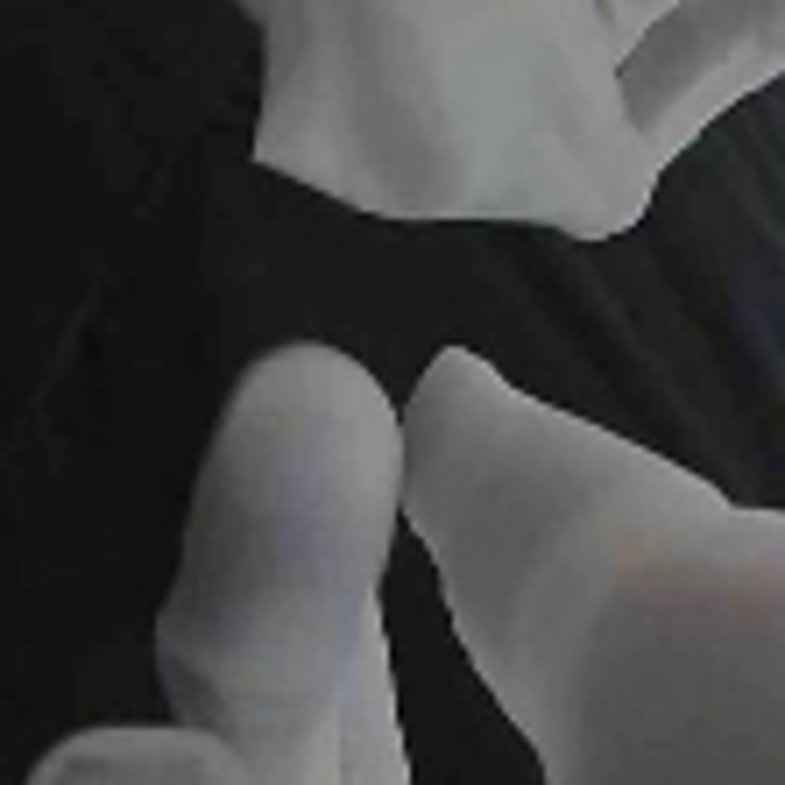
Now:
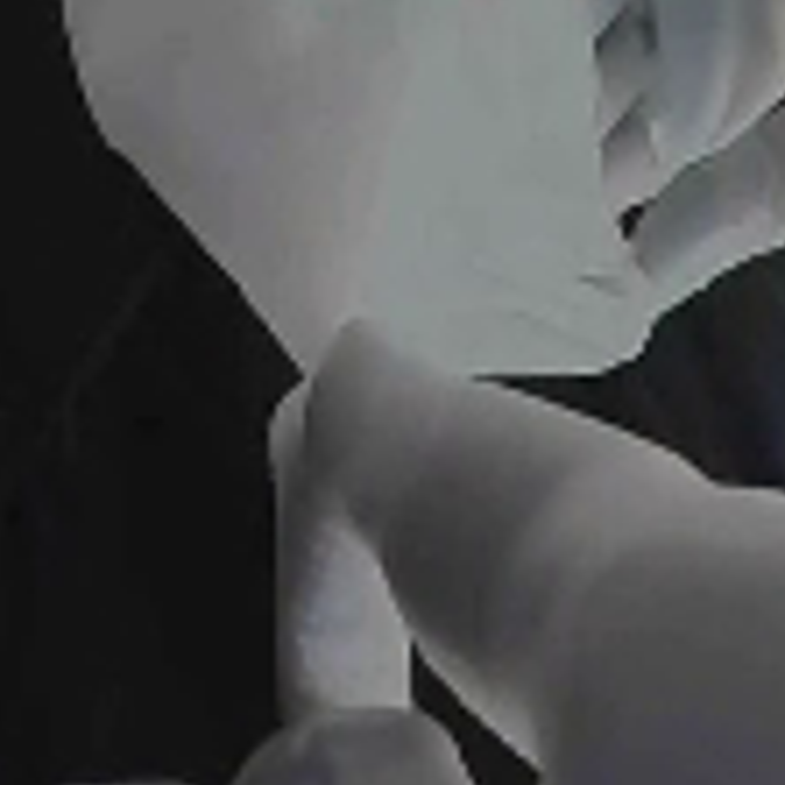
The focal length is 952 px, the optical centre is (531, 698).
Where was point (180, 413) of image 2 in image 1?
[156, 395]
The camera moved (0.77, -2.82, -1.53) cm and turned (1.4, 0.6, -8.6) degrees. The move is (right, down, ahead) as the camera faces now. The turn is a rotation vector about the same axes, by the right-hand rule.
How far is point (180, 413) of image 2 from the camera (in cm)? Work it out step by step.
Match in image 1: (156, 395)
Lens distortion: too large to triangulate
Depth by eye ≈ 60.4 cm
